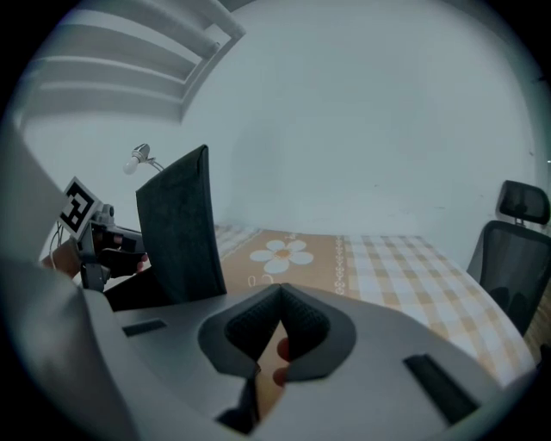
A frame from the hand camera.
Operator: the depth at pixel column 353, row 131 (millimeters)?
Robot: 352 millimeters.
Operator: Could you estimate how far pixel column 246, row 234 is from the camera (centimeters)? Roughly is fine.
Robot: 53 centimeters.
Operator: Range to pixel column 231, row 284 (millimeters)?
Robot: 249 millimeters.
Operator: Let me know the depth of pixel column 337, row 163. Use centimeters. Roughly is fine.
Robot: 40 centimeters.
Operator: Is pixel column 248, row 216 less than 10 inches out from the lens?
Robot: No.
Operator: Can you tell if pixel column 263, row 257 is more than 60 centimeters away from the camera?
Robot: No.
